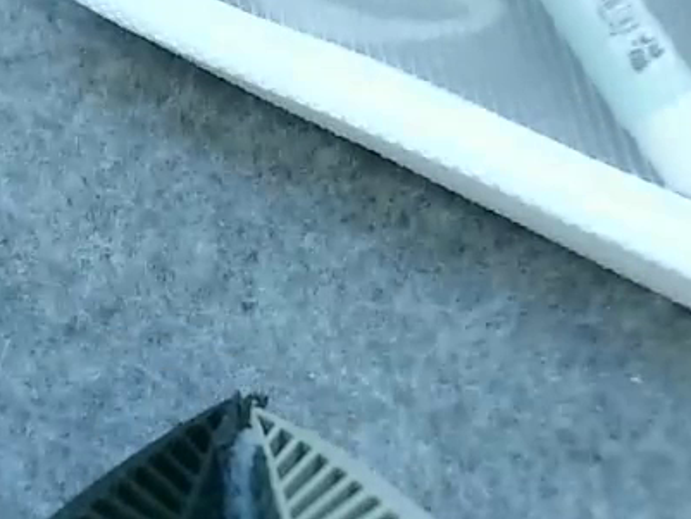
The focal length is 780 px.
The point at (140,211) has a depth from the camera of 14.6 centimetres.
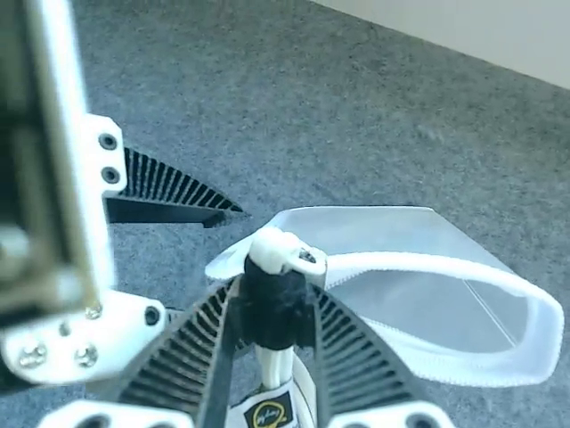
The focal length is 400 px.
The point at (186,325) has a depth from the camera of 10.0 centimetres.
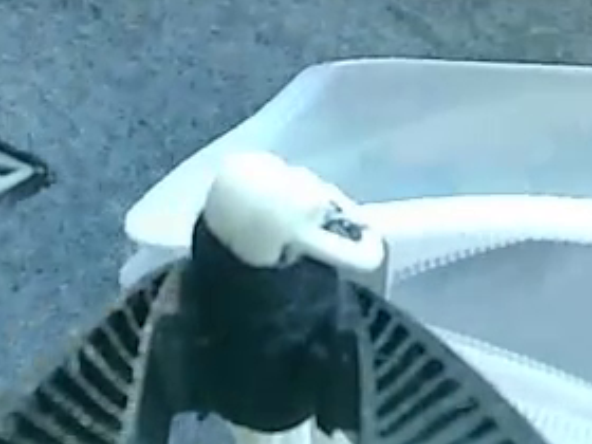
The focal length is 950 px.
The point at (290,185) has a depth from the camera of 11.3 centimetres.
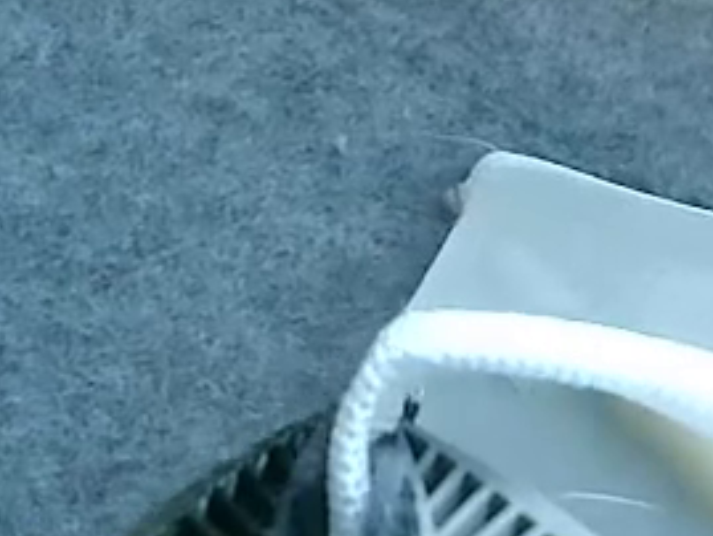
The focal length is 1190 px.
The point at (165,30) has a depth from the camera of 33.2 centimetres.
